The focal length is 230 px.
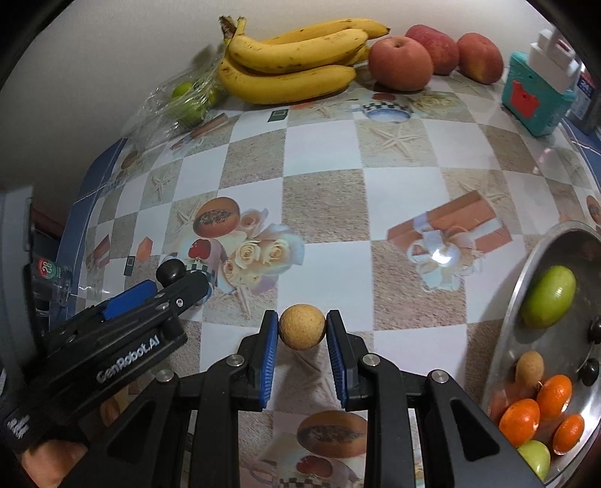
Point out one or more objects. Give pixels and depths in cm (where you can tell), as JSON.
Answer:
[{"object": "green fruit", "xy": [550, 297]}, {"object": "small round tan fruit", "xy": [302, 327], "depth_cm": 10.7}, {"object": "metal tray", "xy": [526, 285]}, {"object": "teal toy box", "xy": [533, 94]}, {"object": "plum", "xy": [172, 271], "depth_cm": 17.2}]

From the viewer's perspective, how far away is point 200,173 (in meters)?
0.222

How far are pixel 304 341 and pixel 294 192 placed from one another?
0.393 ft

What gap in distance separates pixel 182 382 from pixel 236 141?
0.758 ft

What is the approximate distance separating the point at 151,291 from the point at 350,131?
23.1 cm

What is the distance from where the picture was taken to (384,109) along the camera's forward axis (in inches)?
7.19

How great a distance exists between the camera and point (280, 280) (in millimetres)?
165

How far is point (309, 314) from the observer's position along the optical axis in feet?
0.363

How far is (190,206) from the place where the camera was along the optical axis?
21.3cm

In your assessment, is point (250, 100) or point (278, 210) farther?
point (250, 100)

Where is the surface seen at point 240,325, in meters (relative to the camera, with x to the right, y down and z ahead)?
(-0.043, 0.050, 0.163)

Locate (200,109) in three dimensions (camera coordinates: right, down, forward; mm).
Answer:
(-132, -199, 240)

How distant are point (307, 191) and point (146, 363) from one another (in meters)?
0.160

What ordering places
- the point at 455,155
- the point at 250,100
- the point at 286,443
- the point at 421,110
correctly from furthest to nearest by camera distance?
the point at 250,100, the point at 421,110, the point at 455,155, the point at 286,443

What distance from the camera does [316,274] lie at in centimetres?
15.9

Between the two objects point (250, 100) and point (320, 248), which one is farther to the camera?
point (250, 100)

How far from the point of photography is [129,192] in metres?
0.263

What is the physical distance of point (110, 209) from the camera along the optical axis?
270 mm
